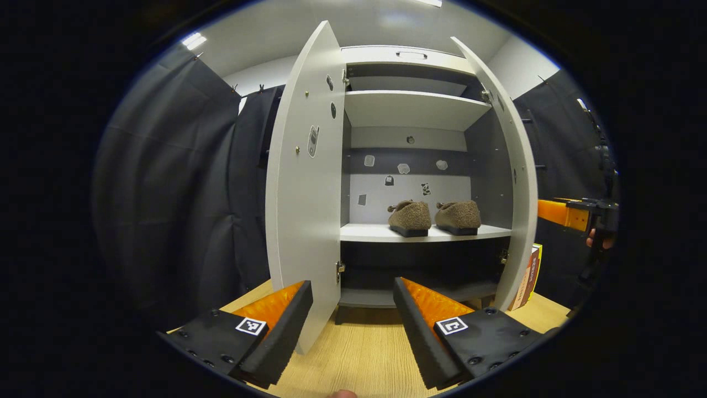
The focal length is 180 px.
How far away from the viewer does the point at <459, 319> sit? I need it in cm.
6.6cm
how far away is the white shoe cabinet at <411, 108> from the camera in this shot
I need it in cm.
52.2cm
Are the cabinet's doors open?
Yes, both doors are standing open.
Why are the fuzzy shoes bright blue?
They're brown, not blue.
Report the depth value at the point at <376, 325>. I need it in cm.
45.9cm
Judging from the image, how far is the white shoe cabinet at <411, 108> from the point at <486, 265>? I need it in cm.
70.9cm
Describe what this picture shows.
A gripper with orange and black fingers faces an open white cabinet with a pair of fuzzy brown shoes on a shelf, with dark curtains around it.
